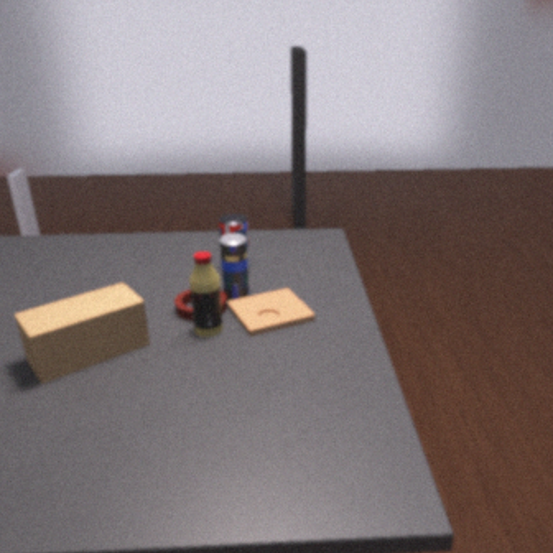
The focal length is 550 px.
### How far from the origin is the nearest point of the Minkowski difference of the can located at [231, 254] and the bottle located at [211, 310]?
8.0cm

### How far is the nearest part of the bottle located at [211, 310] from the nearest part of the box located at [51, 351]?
8.4cm

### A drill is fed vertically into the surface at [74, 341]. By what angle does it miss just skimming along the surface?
0 degrees

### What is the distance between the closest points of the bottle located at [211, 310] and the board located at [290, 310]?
3.3cm

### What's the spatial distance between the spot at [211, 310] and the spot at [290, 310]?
16.3cm

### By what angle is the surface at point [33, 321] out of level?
1 degree

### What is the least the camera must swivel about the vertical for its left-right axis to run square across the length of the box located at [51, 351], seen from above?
54 degrees

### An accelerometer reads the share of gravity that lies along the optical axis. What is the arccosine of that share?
64 degrees

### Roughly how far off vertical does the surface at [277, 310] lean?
85 degrees

